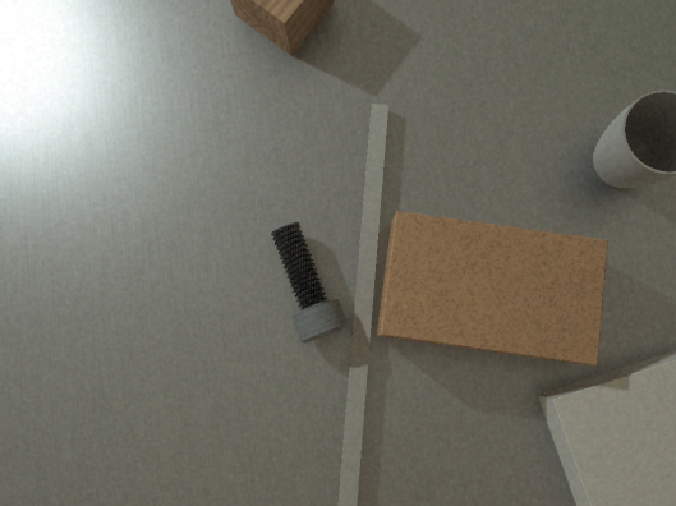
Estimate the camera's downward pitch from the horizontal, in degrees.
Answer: 83
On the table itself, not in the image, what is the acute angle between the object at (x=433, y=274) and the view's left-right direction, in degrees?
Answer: 8
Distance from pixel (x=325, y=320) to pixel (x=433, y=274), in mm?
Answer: 70
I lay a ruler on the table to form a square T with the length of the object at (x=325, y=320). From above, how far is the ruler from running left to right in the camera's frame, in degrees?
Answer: 17
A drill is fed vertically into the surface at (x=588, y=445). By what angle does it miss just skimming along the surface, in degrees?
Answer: 90
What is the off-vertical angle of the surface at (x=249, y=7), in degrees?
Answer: 1
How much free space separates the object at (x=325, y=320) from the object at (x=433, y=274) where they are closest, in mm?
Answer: 19
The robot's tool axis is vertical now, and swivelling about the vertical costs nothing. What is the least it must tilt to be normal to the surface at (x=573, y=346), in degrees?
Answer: 0
